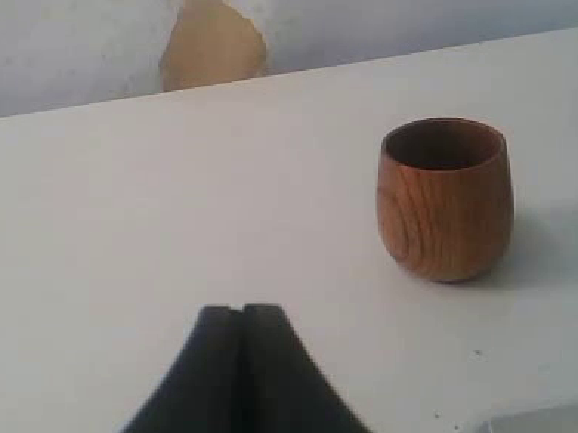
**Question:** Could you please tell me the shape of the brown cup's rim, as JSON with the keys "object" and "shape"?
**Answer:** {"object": "brown cup's rim", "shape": "round"}

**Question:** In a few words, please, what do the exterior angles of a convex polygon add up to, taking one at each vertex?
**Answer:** 360 degrees

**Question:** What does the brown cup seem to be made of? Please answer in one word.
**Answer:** Wood

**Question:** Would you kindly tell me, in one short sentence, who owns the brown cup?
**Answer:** I'm afraid the photo can't show who owns the brown cup.

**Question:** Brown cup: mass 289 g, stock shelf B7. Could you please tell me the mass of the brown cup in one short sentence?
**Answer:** The brown cup has a mass of 289 g.

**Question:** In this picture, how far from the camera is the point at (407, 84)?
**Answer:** About 67.2 cm from the camera.

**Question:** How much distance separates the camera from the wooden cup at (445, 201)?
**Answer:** Somewhere near 38.6 cm.

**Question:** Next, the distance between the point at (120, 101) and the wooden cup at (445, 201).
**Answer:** Around 42.8 cm, point to point.

